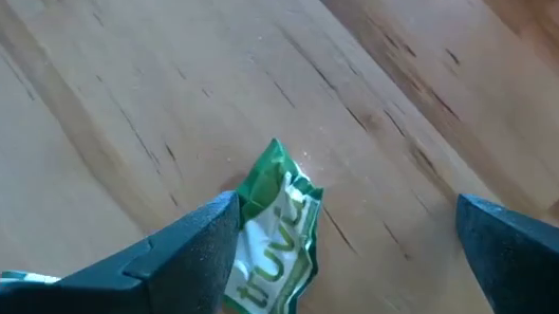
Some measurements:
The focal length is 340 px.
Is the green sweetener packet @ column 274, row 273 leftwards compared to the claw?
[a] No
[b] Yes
b
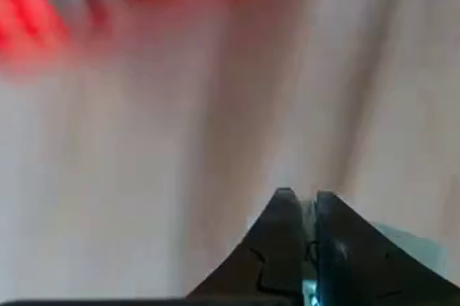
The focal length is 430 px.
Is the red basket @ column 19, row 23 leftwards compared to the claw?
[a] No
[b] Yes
b
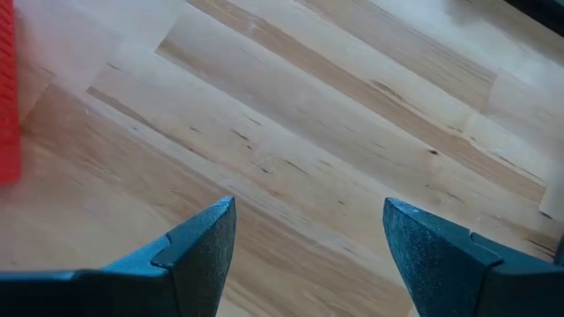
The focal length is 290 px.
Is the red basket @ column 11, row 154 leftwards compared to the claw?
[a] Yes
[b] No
a
